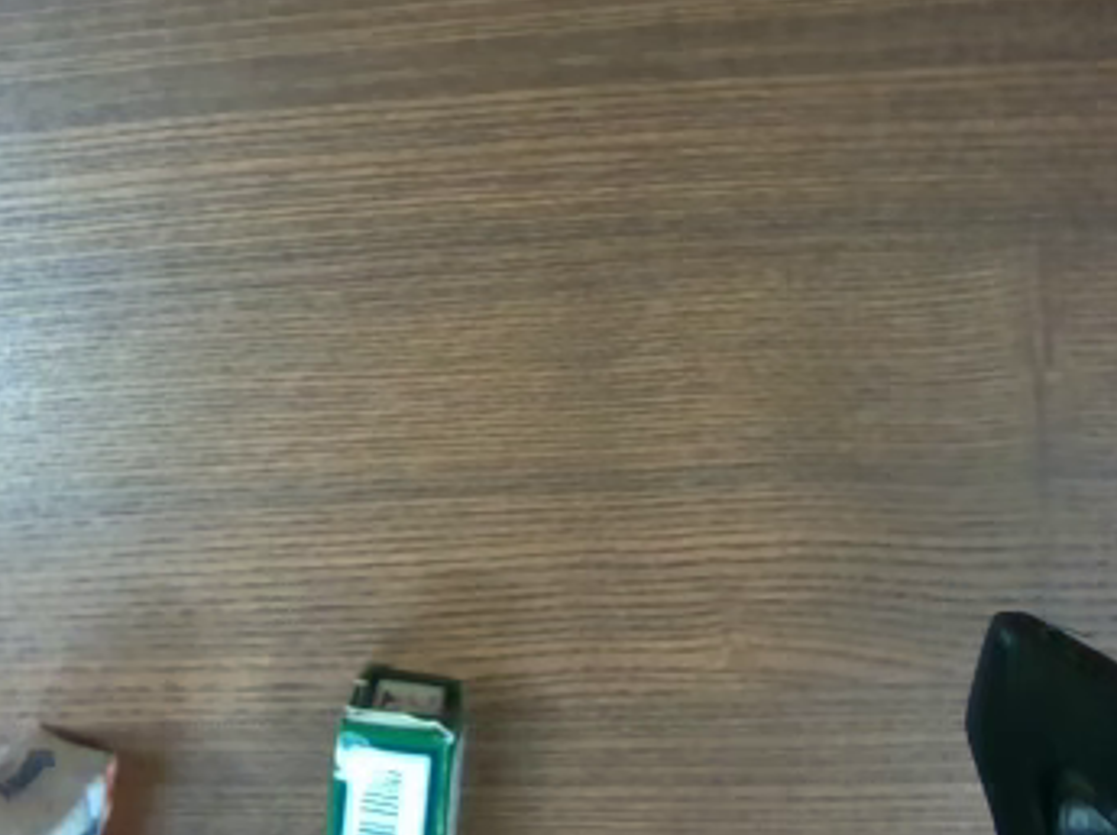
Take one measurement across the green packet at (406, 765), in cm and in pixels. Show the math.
Physical size ≈ 2.7 cm
Edge pixels: (335, 760), (458, 770)
Size in pixels = √((458 − 335)² + (770 − 760)²) = 123 px
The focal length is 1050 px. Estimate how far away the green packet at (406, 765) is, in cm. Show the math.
Distance = focal length × physical size / size in pixels = 1050 × 2.7 / 123 = 23.0 cm
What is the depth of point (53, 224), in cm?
27.1
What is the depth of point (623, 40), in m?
0.259
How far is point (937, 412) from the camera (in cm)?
25.0
